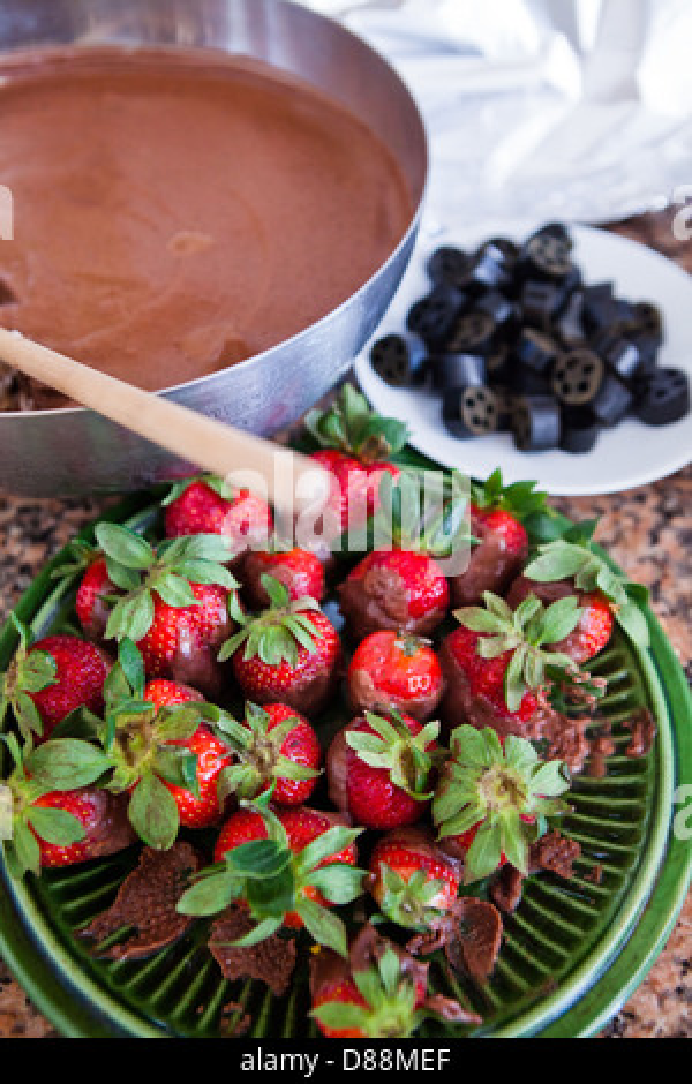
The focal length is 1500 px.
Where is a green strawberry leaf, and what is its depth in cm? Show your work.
Location: (153, 813)
Opposite edges: (146, 773), (164, 849)
Size in the image = sqrt((164 - 146)**2 + (849 - 773)**2) = 78 px
Physical size ~ 2.1 cm
Depth = focal length * physical size / size in the image = 1500 * 2.1 / 78 = 40.4 cm
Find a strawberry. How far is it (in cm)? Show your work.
Location: (282, 872)
Opposite edges: (201, 875), (363, 872)
Size in the image = sqrt((363 - 201)**2 + (875 - 872)**2) = 162 px
Physical size ~ 4.3 cm
Depth = focal length * physical size / size in the image = 1500 * 4.3 / 162 = 39.8 cm
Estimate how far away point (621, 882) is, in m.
0.427
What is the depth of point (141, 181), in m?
0.585
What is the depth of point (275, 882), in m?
0.390
